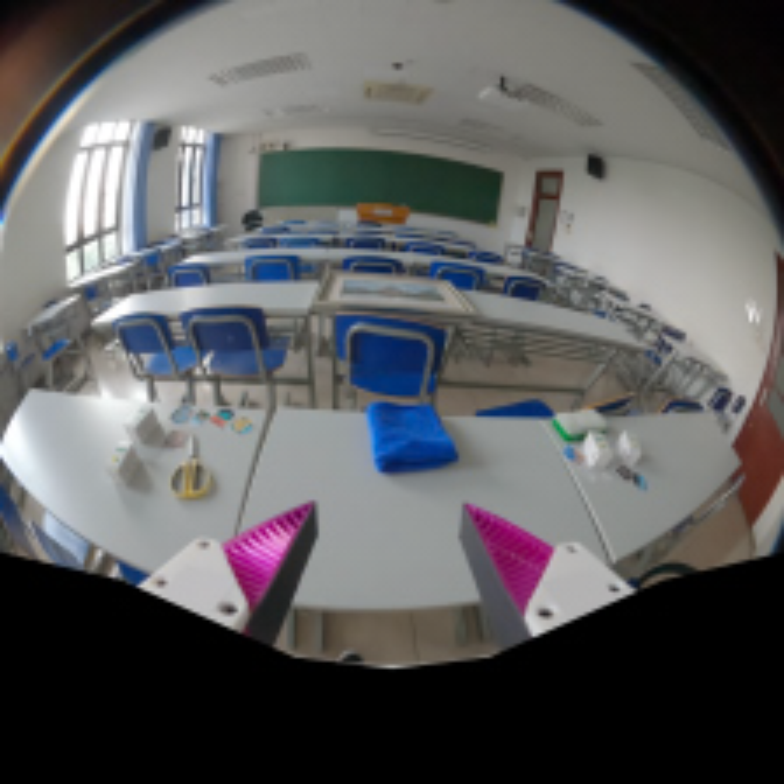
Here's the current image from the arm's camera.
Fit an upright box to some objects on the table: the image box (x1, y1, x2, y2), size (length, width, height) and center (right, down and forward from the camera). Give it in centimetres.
- folded blue cloth: [368, 402, 458, 472]; [14.6, 13.8, 4.4]; [3.1, 8.1, 56.1] cm

